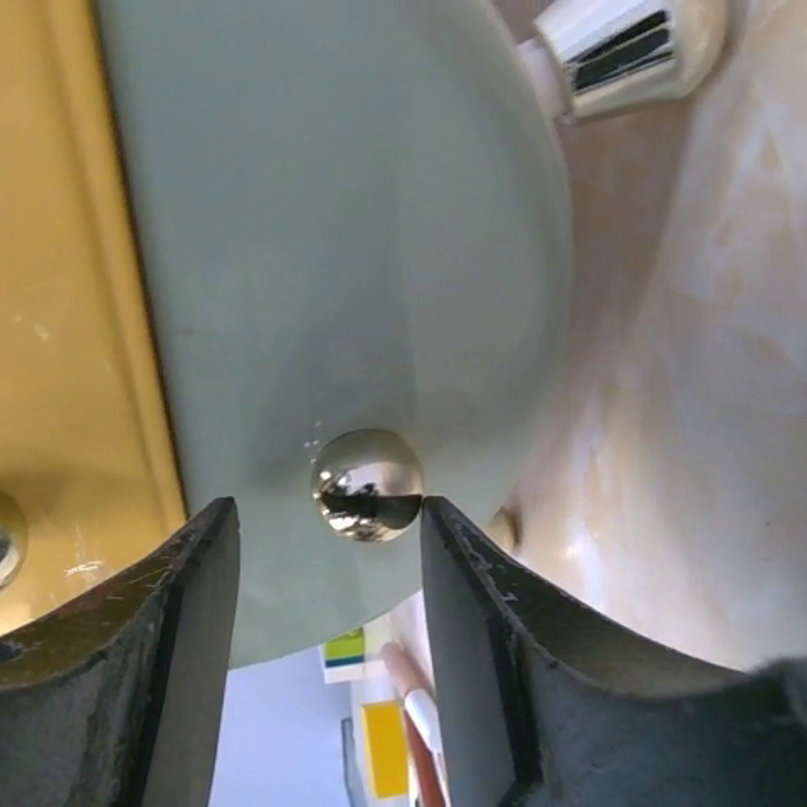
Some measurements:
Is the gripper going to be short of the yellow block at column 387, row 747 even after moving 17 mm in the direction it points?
Yep
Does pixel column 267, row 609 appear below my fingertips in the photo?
Yep
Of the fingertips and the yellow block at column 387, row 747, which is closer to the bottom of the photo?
The yellow block at column 387, row 747
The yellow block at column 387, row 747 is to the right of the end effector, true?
Yep
